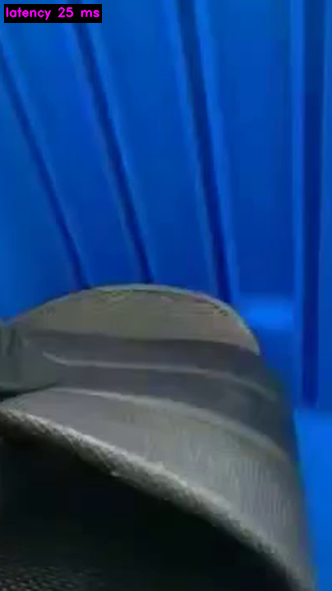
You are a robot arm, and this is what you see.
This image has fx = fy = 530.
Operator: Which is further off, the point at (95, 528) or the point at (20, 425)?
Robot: the point at (95, 528)
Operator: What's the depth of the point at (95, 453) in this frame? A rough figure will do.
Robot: approximately 7 centimetres
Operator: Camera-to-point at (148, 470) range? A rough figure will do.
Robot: approximately 7 centimetres
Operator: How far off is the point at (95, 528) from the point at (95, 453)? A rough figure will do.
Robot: approximately 6 centimetres
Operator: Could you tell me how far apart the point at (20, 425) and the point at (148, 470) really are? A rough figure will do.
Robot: approximately 2 centimetres
